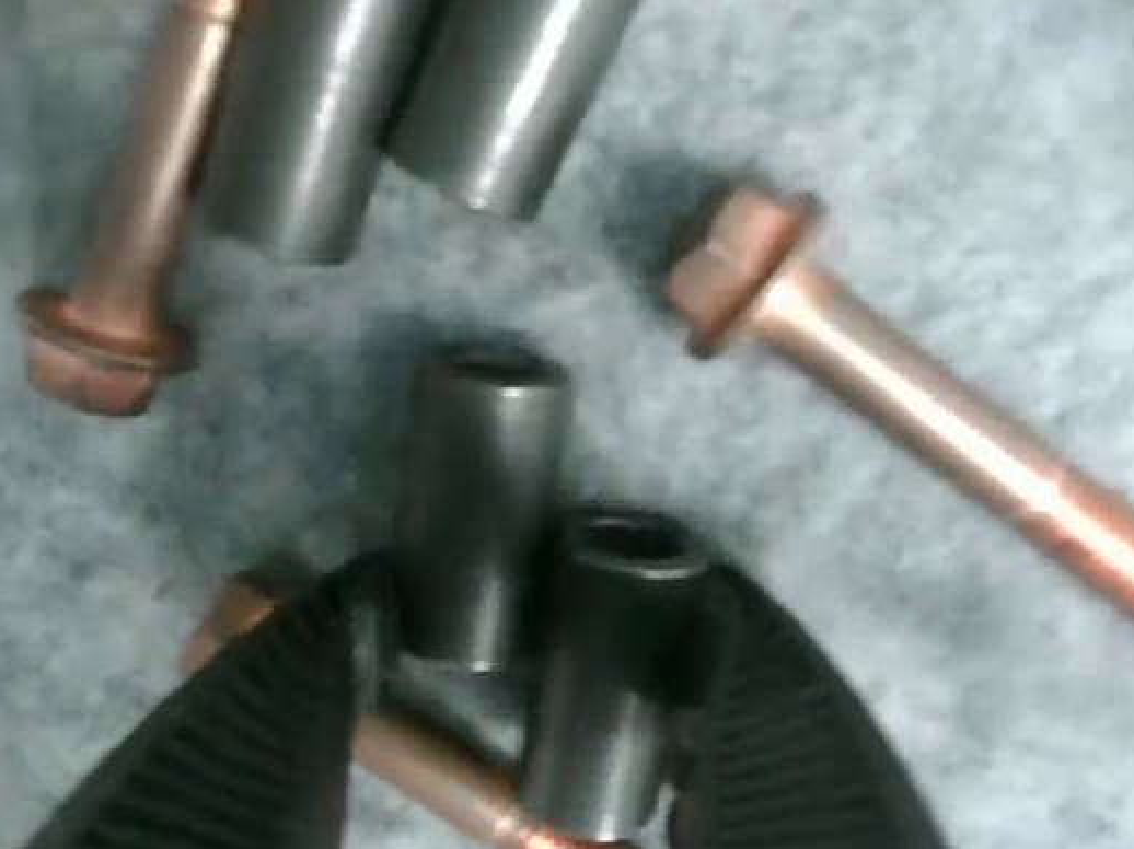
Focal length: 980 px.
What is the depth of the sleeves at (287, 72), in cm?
10.2
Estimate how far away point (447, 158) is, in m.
0.095
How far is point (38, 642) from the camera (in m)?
0.134
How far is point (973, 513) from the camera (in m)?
0.108
